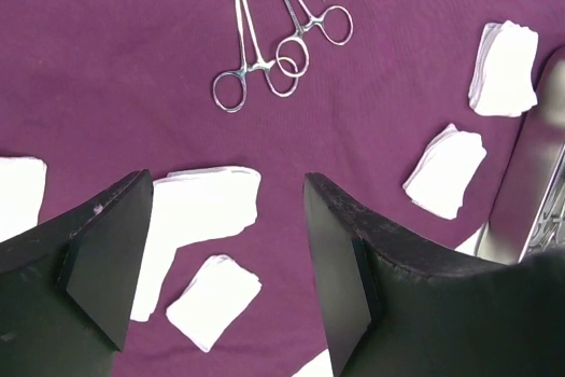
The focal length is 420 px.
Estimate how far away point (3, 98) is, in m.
0.249
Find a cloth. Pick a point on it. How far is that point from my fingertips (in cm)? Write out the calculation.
Where the fingertips would meet: pixel (226, 179), depth ≈ 14.9 cm
Cloth: pixel (222, 289), depth ≈ 32.6 cm
Forward = object depth - fingertip depth = 32.6 - 14.9 = 17.7 cm
Right of the fingertips ≈ -1.0 cm
Down from the fingertips ≈ 10.5 cm
Total distance = √(forward² + right² + down²) = √(17.7² + (-1.0)² + 10.5²) = 20.6 cm
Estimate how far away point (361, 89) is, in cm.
31.8
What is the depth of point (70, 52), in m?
0.254
